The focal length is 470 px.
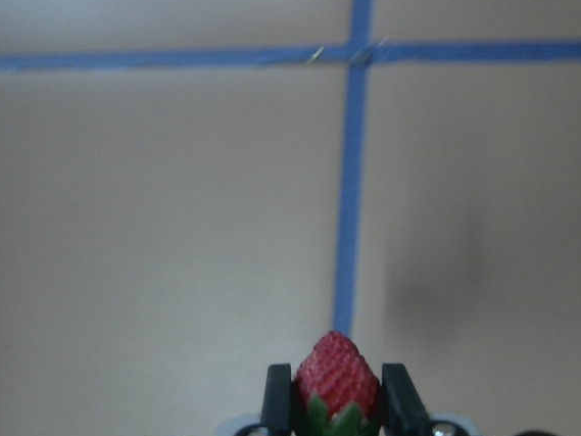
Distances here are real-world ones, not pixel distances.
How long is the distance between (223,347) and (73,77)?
16.3 centimetres

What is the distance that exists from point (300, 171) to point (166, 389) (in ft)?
0.415

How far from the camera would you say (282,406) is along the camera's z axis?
0.421 ft

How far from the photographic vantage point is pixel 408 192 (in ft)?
0.684

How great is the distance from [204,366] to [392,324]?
0.093 meters

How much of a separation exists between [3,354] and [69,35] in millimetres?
177

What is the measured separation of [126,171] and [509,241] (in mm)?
185

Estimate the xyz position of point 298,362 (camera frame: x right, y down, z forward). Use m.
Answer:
(0.004, 0.067, 0.219)

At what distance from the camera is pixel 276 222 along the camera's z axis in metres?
0.223

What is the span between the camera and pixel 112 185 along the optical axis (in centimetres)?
24.6

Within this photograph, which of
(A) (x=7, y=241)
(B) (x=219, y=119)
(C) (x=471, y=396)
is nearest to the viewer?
(C) (x=471, y=396)

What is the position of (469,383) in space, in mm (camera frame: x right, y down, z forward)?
(77, 71, 200)

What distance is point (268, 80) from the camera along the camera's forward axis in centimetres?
22.7

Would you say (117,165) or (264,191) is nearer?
(264,191)

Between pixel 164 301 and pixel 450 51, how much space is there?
0.177 meters

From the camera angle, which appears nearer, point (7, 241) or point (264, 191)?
point (264, 191)

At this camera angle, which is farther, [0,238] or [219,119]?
[0,238]

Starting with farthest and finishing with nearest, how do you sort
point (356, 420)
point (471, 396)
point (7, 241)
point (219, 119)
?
point (7, 241)
point (219, 119)
point (471, 396)
point (356, 420)

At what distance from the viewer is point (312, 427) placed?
134mm

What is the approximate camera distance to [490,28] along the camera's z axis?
202mm

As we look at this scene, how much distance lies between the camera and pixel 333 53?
0.719 feet

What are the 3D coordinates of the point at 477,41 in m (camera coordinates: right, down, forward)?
(0.080, -0.076, 0.203)

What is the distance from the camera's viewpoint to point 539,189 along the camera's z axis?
195 millimetres
